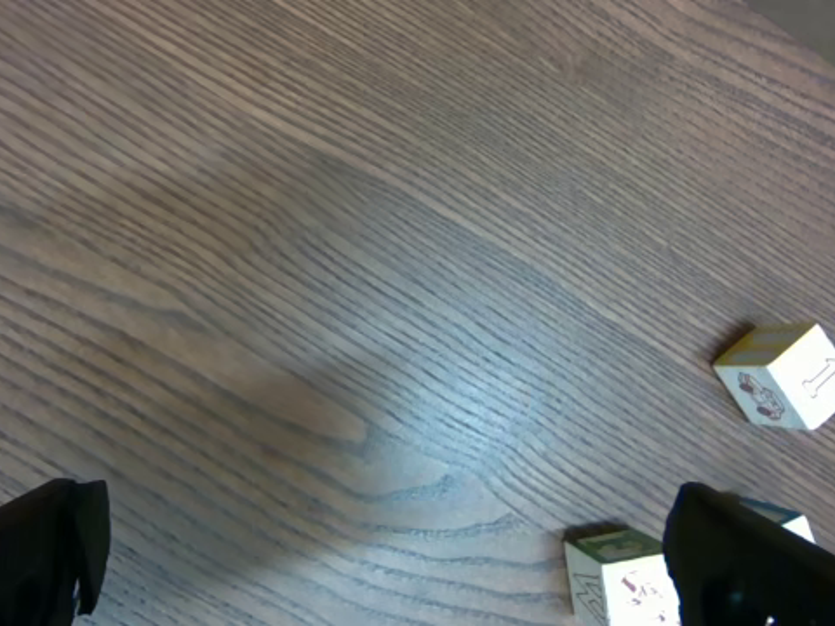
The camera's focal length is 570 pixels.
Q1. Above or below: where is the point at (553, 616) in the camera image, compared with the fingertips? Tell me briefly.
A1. The point at (553, 616) appears below the fingertips in the camera image.

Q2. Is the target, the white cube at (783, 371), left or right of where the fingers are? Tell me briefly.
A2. Right for the white cube at (783, 371).

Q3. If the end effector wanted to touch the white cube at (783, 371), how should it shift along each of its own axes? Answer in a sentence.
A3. Go 15.9 cm right, 4.1 cm down and 11.2 cm forward.

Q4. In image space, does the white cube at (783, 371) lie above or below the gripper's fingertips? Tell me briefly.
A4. The white cube at (783, 371) appears above the gripper's fingertips in the shot.

